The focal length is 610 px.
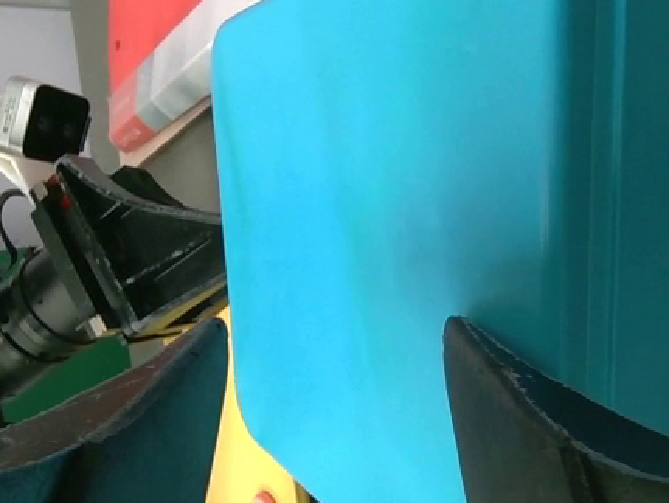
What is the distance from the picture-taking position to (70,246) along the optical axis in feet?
0.997

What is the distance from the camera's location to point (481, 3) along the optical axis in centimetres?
12.3

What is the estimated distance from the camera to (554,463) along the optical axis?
7.5 centimetres

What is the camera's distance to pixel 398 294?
0.163m

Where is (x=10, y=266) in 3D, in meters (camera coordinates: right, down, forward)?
(-0.180, 0.008, 0.341)

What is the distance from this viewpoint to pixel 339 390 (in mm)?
199

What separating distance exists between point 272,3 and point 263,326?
120 millimetres

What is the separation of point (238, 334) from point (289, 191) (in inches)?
3.35

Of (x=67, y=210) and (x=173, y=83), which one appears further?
(x=173, y=83)

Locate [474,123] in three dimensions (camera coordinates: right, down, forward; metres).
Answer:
(0.030, -0.028, 0.130)

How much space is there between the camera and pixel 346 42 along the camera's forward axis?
0.166 metres

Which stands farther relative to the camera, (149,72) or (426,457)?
(149,72)

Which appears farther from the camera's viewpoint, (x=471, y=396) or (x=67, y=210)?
(x=67, y=210)

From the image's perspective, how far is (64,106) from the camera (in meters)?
0.344

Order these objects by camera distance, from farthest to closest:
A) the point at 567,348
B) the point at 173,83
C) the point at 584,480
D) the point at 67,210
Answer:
the point at 173,83 > the point at 67,210 > the point at 567,348 > the point at 584,480

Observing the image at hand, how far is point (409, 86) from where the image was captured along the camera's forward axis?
0.147 metres

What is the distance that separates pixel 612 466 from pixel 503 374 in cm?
4.2

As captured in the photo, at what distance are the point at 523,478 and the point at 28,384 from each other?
33.7 centimetres

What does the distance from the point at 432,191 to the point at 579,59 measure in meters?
0.045

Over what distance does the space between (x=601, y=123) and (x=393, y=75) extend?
0.177 ft

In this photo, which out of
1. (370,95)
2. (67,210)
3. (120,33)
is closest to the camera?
(370,95)

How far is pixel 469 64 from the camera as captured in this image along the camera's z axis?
12.8 cm

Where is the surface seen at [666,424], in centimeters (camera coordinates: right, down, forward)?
(8.1, 4.2, 14.6)
